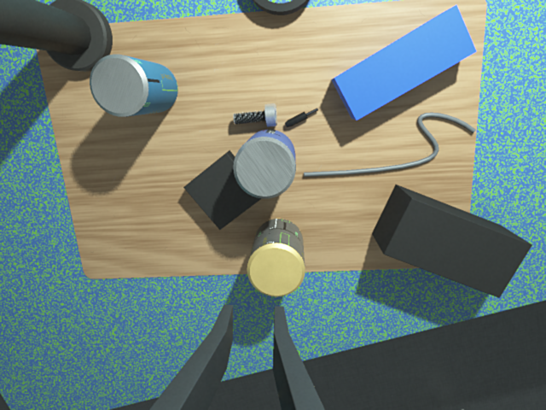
**Question:** Give me the side offset to the can seen at (276, 258), measured from the fingertips. Give it in inches.
**Answer:** right 0.3

**Question:** How far should the end effector advance along its axis to be level with the bolt (inches)? Number only.
**Answer:** 15.0

**Question:** Does the can seen at (132, 86) lie closer than 5.7 in to the tips of the claw? Reply YES or NO.
**Answer:** NO

**Question:** In the image from the wrist camera, what shift lines the gripper up on the block seen at (404, 63) (inches)?
**Answer:** right 6.4, up 5.7

**Question:** How far away from the fingertips is the can seen at (265, 164) (inches)? Number only.
**Answer:** 11.6

**Question:** Distance, please: fingertips to the box seen at (220, 192). Give it in inches. Number only.
**Answer:** 15.2

**Question:** Does the hand have to go higher or lower in its camera image to point at the bolt?
**Answer:** up

**Question:** You're trying to reach the spot at (226, 118). Move left or right?
**Answer:** left

